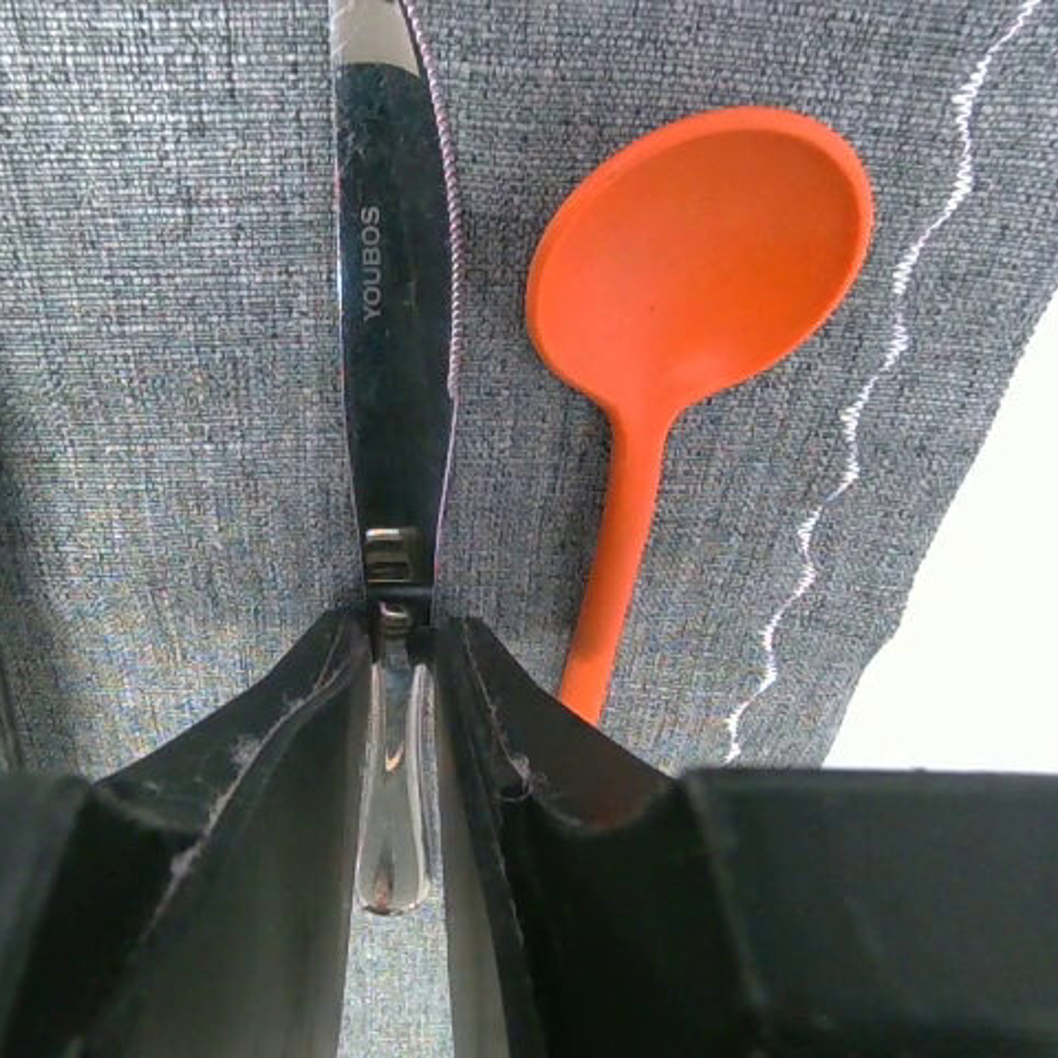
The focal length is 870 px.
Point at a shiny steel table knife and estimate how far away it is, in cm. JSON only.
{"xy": [393, 164], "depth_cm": 10.2}
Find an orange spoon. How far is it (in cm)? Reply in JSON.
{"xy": [708, 247], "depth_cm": 10.3}
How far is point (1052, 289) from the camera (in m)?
0.121
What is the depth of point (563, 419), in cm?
12.8
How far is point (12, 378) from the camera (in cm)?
11.6
